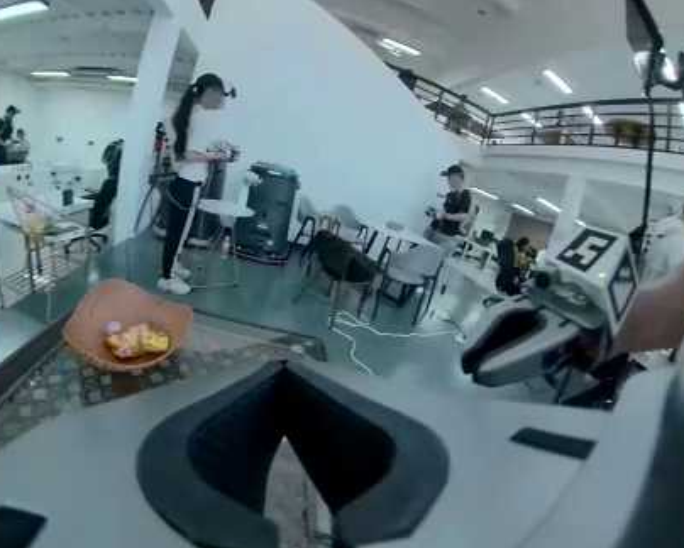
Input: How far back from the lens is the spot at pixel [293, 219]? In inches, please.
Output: 119.4 inches
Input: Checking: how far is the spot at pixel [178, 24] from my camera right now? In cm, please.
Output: 149.2 centimetres
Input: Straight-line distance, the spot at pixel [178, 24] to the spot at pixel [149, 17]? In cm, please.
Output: 62.4 centimetres
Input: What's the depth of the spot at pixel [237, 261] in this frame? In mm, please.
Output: 2560 millimetres
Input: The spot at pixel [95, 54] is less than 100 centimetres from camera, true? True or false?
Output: false
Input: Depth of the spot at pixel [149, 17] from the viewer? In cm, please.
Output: 147.8 centimetres
